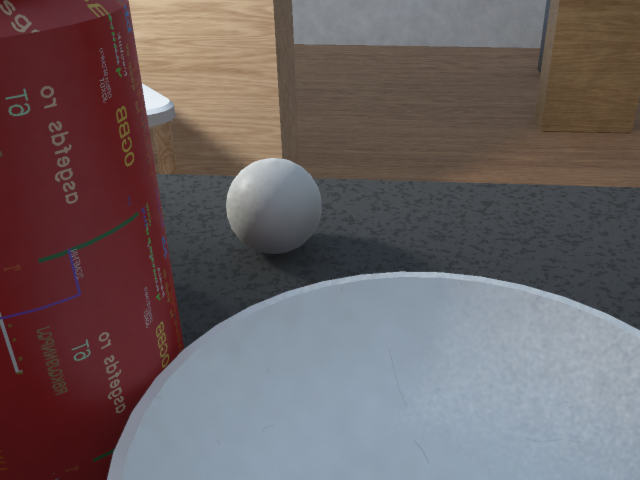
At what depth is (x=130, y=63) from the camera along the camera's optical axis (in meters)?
0.13

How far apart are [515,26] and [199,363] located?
3380mm

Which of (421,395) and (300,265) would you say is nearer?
(421,395)

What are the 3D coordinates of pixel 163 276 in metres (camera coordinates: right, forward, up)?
(-0.038, 0.157, -0.009)

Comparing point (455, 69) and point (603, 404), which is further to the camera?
point (455, 69)

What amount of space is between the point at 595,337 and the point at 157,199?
11.8 cm

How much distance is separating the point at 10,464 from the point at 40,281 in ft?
0.15

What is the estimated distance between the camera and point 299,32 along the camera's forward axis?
3.43 m

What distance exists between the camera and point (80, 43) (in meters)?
0.12

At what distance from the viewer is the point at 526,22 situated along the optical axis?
319.1 centimetres

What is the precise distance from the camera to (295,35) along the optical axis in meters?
3.44

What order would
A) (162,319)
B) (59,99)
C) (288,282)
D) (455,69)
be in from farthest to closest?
(455,69), (288,282), (162,319), (59,99)

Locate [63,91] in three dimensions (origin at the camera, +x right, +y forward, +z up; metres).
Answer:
(-0.046, 0.116, 0.027)

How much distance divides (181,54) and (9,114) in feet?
4.05

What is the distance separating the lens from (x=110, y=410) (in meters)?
0.15

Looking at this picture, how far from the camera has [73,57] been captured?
0.382 ft

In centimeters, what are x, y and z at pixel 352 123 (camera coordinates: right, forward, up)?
(11.5, 230.4, 41.2)

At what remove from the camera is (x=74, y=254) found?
128mm

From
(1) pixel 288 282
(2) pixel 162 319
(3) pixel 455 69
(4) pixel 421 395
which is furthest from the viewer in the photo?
(3) pixel 455 69

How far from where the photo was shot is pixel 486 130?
220.4 centimetres

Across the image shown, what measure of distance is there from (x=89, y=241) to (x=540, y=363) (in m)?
0.12

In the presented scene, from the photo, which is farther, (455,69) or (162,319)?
(455,69)
